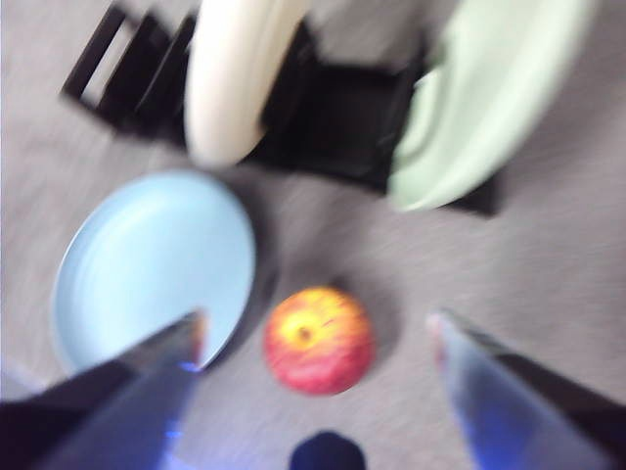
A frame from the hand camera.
[request] Estimate the real-world distance between the blue plate near (152, 258) and the apple near (318, 339). Reply in plain English.
[reply] The Euclidean distance from the blue plate to the apple measures 20.8 cm.
[request] Identify the one closer to the camera: the apple or the blue plate. Reply in plain English.
[reply] Measured from the camera, the closer of the apple and the blue plate is the apple.
[request] How wide do my fingers need to spread to hold the apple? Reply in plain English.
[reply] Width-wise, the apple comes in at 7.2 cm.
